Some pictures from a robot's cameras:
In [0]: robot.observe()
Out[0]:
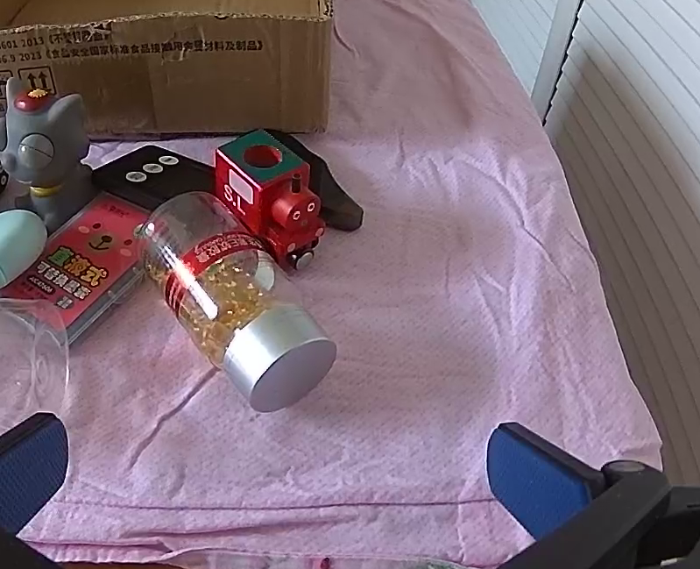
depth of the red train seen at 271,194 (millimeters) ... 276
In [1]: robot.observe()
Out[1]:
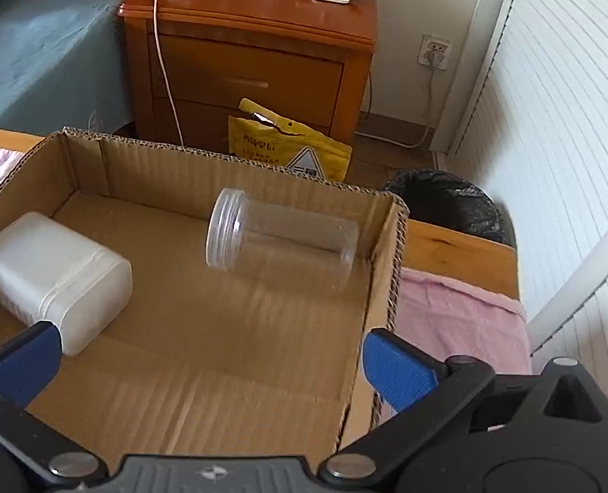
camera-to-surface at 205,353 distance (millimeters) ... 270
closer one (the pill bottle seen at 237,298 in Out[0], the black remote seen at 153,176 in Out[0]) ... pill bottle
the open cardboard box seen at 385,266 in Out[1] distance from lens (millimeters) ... 277
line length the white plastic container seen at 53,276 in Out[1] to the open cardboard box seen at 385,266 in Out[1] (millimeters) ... 191
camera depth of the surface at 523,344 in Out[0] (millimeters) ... 281
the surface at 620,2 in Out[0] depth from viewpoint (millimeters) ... 588
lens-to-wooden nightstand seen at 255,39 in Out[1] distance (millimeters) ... 768
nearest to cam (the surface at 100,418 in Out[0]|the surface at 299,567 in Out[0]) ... surface at 299,567 in Out[0]
